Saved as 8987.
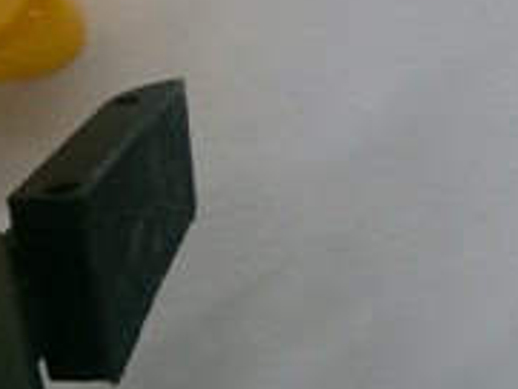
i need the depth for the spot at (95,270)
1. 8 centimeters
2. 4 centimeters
1
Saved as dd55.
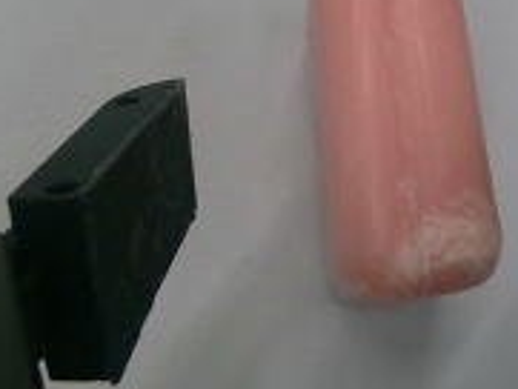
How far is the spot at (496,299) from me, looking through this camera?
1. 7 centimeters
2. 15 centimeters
2
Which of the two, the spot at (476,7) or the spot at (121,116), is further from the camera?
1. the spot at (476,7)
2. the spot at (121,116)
1
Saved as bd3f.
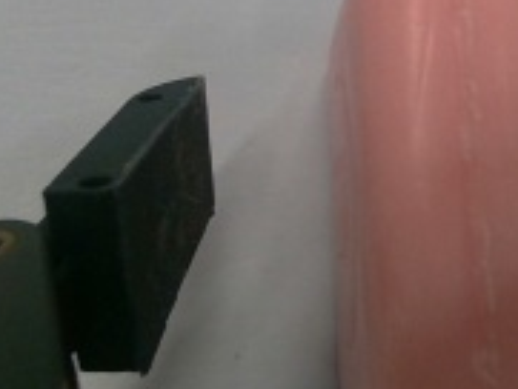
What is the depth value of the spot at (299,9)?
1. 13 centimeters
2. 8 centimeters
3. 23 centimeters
1
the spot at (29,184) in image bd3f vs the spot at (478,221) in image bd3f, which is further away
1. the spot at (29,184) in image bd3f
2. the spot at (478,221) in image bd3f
1
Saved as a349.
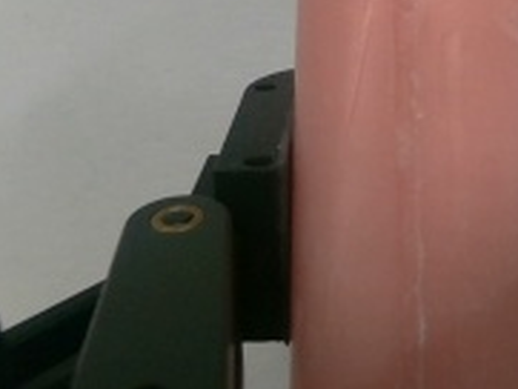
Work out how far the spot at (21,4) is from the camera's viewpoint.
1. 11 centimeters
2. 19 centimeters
2
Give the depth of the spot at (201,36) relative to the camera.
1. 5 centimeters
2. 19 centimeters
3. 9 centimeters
2
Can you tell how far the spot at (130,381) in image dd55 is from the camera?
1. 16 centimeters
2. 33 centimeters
1
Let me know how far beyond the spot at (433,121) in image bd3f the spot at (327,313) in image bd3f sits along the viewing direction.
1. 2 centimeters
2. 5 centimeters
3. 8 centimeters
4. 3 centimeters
2
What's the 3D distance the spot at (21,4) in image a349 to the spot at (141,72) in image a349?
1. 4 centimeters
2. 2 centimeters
1
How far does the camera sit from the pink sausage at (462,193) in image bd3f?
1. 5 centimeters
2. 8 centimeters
2
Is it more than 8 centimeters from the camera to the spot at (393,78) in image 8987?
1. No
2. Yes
2
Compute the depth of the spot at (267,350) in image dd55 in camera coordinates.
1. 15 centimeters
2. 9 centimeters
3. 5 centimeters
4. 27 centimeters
1
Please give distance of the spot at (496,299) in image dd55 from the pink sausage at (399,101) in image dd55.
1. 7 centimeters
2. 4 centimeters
1
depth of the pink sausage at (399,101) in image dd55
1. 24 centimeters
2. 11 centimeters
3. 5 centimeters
2
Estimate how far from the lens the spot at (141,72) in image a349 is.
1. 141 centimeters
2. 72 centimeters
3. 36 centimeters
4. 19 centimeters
4
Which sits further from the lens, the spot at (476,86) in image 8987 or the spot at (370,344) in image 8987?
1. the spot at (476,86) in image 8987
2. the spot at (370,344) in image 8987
1
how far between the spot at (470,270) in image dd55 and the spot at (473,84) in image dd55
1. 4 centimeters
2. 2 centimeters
1
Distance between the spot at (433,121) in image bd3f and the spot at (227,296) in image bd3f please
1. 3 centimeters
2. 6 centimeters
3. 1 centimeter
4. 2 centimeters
2
